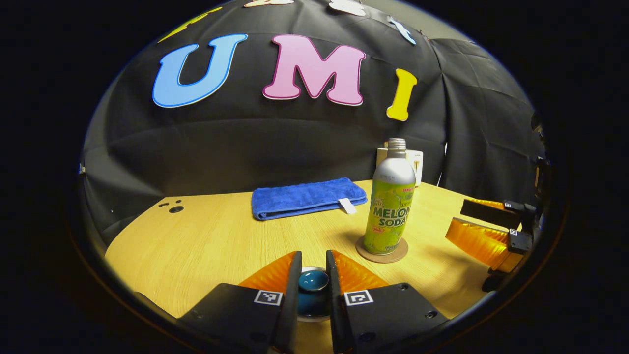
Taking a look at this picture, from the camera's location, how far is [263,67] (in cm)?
36.1

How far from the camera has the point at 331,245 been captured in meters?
0.268

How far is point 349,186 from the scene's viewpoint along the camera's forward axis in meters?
0.563

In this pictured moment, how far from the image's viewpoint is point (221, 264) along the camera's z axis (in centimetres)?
19.4

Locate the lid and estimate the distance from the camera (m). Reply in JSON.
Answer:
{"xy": [313, 281], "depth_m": 0.098}

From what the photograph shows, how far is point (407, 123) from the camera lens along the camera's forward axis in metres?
0.624

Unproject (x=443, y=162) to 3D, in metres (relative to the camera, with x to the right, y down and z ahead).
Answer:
(0.814, -0.124, 0.727)

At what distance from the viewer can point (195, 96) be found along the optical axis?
317 mm

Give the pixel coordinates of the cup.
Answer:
(313,300)

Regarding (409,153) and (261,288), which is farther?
(409,153)

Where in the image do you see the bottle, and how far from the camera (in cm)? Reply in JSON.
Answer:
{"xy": [390, 201], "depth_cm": 19.1}

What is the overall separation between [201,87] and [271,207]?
47.9cm

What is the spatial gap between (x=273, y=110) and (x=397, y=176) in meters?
0.439

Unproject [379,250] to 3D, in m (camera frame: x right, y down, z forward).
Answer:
(0.106, 0.129, 0.215)

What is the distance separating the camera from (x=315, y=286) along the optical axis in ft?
0.304

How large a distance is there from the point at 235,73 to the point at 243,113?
0.543 feet

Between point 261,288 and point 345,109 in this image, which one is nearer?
point 261,288

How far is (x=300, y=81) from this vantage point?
42.7 centimetres

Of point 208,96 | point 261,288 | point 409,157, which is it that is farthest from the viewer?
point 409,157

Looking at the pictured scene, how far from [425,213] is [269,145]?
1.790 feet
